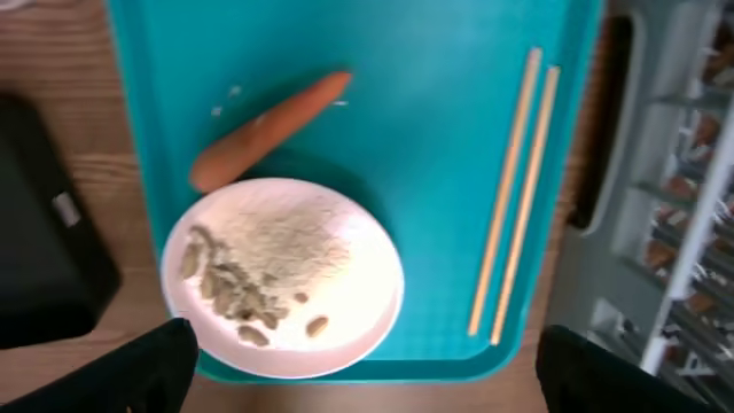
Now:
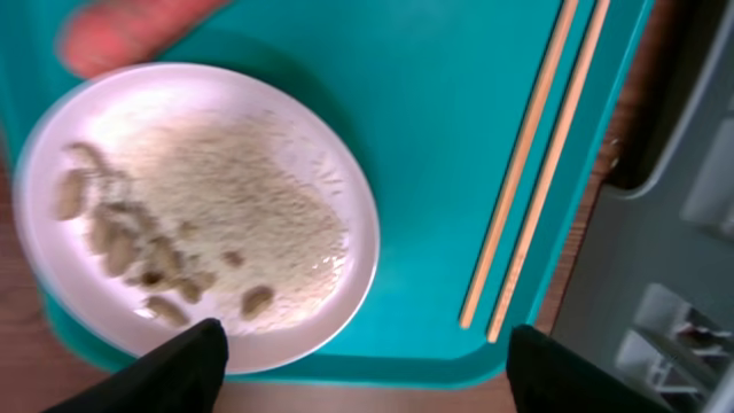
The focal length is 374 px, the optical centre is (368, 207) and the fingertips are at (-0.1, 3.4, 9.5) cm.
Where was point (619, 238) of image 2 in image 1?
[578, 264]
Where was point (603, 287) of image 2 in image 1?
[571, 300]
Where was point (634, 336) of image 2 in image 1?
[592, 336]
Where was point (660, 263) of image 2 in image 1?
[603, 283]
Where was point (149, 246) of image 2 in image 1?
[243, 291]
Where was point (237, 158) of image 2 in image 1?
[300, 229]
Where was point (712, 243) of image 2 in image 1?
[629, 272]
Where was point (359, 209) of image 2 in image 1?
[386, 257]
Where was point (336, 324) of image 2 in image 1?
[376, 339]
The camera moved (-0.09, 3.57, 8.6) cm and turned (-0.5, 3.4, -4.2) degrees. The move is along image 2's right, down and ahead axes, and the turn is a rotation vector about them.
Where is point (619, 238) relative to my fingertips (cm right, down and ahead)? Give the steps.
Match in image 1: (578, 264)
Lens distortion: small
Without the rotation = (578, 264) rotated by (0.5, -3.4, 4.2) degrees = (545, 273)
Disparity in x = 545 − 619 = -74 px
Pixels from centre = 545 − 368 = 177 px
Depth = (focal length × move right − pixels from centre × move ahead) ÷ disparity = (374 × (-0.09) − 177 × 8.6) ÷ (-74) = (-33.66 − 1522.2) ÷ (-74) = -1555.86 ÷ (-74) = 21.0 cm
Right of the camera ≈ 14.3 cm
Down from the camera ≈ 1.7 cm
Offset = (right, down, depth) − fingertips = (14.3, 1.7, 21.0) − (-0.1, 3.4, 9.5) = (14.4, -1.7, 11.5) cm
Between the fingers? no
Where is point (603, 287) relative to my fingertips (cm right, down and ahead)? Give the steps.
Match in image 1: (571, 300)
Lens distortion: small
Without the rotation = (571, 300) rotated by (0.5, -3.4, 4.2) degrees = (536, 307)
Disparity in x = 536 − 603 = -67 px
Pixels from centre = 536 − 368 = 168 px
Depth = (focal length × move right − pixels from centre × move ahead) ÷ disparity = (374 × (-0.09) − 168 × 8.6) ÷ (-67) = (-33.66 − 1444.8) ÷ (-67) = -1478.46 ÷ (-67) = 22.1 cm
Right of the camera ≈ 14.1 cm
Down from the camera ≈ 4.7 cm
Offset = (right, down, depth) − fingertips = (14.1, 4.7, 22.1) − (-0.1, 3.4, 9.5) = (14.2, 1.3, 12.6) cm
Between the fingers? no
